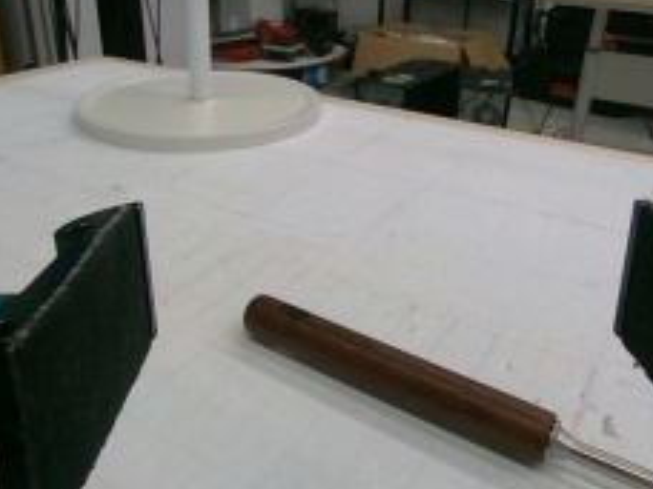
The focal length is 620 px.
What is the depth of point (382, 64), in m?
2.84
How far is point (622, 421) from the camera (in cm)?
22.1
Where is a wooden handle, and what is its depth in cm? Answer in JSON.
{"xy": [439, 396], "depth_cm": 21.2}
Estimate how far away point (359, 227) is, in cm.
35.2
